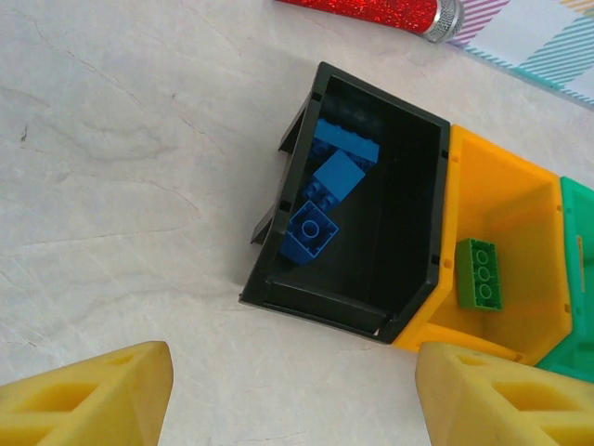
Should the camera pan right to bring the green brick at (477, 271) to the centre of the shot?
yes
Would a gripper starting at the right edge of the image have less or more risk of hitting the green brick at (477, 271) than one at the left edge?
more
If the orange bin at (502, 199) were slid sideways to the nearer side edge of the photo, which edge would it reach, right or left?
right
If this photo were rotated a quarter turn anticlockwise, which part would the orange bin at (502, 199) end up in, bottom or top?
top
